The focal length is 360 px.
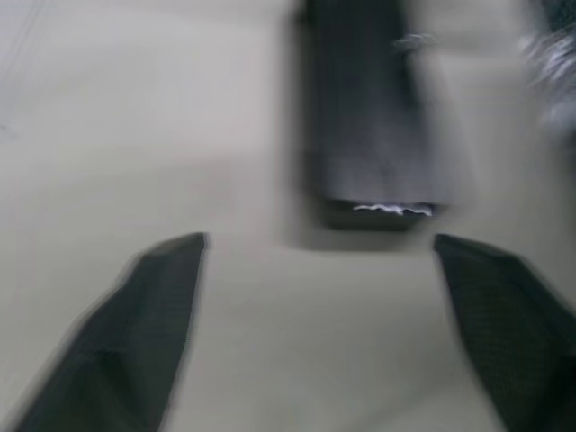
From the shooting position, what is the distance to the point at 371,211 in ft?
0.609

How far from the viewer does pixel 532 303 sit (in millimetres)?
65

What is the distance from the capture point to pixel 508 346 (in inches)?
2.73

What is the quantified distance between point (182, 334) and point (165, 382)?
0.037ft

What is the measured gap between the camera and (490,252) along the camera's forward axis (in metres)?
0.079

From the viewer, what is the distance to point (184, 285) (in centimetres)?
8.3

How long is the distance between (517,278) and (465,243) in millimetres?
20

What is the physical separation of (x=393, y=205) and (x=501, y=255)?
110 millimetres

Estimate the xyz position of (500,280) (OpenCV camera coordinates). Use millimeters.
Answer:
(43, 13, 72)

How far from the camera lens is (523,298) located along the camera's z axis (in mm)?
66

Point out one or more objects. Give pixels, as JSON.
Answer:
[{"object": "case", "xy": [364, 118]}]

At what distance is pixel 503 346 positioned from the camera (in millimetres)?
71

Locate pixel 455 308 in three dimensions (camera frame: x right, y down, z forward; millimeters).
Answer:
(43, 24, 91)

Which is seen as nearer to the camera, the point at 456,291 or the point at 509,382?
the point at 509,382

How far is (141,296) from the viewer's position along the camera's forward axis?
66mm

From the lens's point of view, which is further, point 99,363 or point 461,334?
point 461,334
